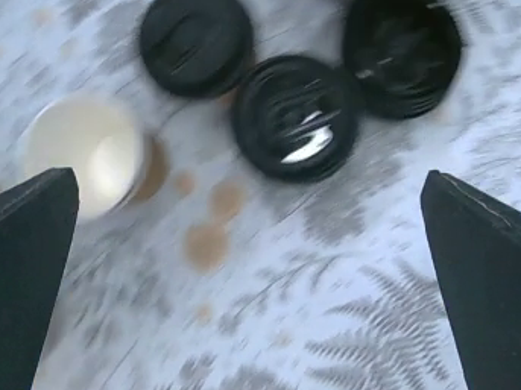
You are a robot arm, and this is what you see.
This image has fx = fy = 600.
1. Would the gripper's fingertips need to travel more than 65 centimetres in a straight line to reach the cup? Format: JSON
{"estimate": false}
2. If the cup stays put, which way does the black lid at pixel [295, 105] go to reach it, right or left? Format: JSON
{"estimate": "left"}
